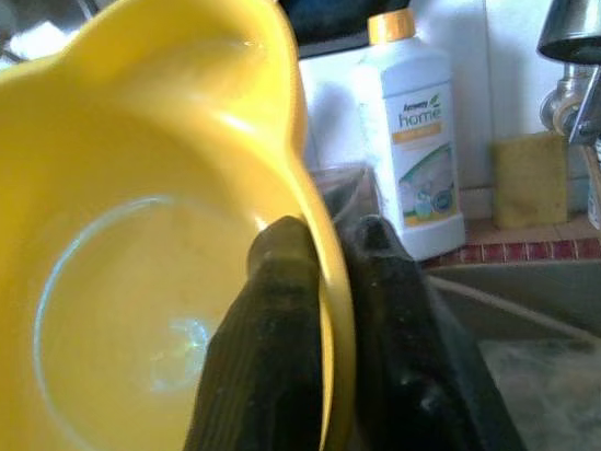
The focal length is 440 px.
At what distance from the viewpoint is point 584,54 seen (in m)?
0.23

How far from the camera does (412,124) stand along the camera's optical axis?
38.7 cm

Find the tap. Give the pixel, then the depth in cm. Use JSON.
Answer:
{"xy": [591, 23], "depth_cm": 20.9}

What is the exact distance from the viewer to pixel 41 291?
0.14 meters

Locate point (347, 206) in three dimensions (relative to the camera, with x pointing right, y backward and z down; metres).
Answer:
(0.045, -0.430, -0.019)

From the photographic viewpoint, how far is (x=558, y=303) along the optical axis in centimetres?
41.5

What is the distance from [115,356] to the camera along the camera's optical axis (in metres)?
0.13

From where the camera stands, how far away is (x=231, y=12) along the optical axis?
4.01 inches

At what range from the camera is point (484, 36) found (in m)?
0.42

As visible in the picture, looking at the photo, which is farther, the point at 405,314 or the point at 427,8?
the point at 427,8

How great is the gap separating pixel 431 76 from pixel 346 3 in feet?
0.36

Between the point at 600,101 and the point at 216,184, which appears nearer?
the point at 216,184

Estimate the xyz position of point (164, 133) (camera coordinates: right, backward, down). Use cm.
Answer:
(-4.0, -12.9, -2.7)

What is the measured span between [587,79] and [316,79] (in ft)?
0.83

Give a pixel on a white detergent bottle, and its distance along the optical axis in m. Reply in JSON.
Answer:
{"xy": [412, 168], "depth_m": 0.399}

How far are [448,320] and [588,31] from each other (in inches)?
8.41

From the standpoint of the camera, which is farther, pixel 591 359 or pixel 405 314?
pixel 591 359

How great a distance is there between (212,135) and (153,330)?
59 millimetres

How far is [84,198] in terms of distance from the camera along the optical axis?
0.455 ft
